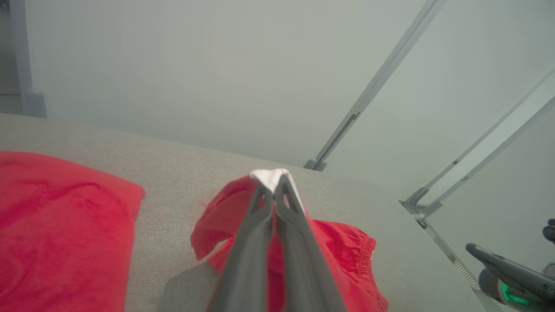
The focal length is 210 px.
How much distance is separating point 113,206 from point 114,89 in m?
0.46

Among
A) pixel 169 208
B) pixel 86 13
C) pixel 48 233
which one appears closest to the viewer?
pixel 48 233

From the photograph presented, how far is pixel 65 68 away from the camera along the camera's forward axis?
1.531 ft

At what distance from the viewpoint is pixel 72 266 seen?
175mm

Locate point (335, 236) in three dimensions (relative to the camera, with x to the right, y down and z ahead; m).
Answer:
(0.092, 0.112, 0.332)

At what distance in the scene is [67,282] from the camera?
0.546ft

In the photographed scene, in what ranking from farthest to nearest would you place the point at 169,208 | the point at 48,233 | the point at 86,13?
the point at 86,13 → the point at 169,208 → the point at 48,233

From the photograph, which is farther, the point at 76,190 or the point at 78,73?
the point at 78,73

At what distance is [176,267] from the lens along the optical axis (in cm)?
23.4

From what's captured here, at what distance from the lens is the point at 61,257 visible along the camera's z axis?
0.17m

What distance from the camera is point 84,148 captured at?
285 millimetres

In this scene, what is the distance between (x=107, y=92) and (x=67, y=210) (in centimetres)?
46.5

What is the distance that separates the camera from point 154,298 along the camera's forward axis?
8.01 inches

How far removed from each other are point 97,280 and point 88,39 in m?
0.54

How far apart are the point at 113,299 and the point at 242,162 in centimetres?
31.2

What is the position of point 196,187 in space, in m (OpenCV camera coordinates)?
(-0.127, 0.034, 0.335)

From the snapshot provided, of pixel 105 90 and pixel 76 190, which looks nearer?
pixel 76 190

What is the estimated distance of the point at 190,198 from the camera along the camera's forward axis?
313 millimetres

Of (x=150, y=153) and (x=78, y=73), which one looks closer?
(x=150, y=153)

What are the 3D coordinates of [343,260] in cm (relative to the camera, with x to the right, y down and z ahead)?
(9.9, 14.2, 31.5)

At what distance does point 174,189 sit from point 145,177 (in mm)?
43

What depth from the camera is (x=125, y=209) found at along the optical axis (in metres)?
0.23
